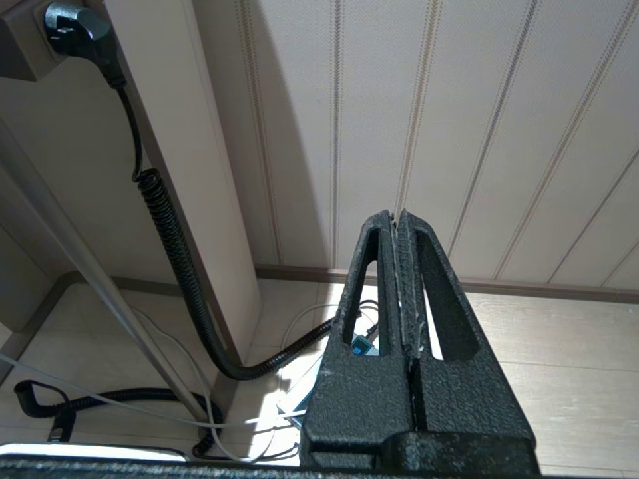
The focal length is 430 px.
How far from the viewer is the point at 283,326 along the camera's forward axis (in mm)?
996

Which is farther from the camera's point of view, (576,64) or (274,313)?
(274,313)

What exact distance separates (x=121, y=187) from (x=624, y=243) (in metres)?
1.027

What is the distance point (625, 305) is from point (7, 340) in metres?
1.417

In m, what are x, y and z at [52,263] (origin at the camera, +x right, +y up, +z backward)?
(-0.607, -0.054, -1.032)

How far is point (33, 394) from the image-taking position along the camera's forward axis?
814 mm

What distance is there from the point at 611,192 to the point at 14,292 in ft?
4.064

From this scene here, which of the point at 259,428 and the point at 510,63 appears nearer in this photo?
the point at 510,63

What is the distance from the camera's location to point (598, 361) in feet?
2.905

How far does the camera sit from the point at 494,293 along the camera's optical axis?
1035 mm

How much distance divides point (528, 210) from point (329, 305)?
0.496 m

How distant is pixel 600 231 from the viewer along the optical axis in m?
0.858

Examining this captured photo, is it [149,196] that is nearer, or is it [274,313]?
[149,196]

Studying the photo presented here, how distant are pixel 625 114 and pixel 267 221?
695 mm

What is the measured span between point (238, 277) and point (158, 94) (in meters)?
0.429

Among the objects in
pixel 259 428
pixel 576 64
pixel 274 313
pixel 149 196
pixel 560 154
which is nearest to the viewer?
pixel 149 196

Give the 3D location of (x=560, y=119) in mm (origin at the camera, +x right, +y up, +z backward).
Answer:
(405, 203, -688)

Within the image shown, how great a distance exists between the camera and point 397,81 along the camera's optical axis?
2.199ft

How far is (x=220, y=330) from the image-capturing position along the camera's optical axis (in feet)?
2.501

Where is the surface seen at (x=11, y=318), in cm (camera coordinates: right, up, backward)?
(-65.1, -16.8, -96.6)

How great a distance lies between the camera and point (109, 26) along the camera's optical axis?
13.58 inches

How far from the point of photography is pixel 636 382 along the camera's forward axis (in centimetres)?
84.6

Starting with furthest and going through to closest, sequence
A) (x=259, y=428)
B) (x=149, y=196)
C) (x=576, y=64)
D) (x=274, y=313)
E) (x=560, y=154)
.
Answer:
(x=274, y=313), (x=259, y=428), (x=560, y=154), (x=576, y=64), (x=149, y=196)
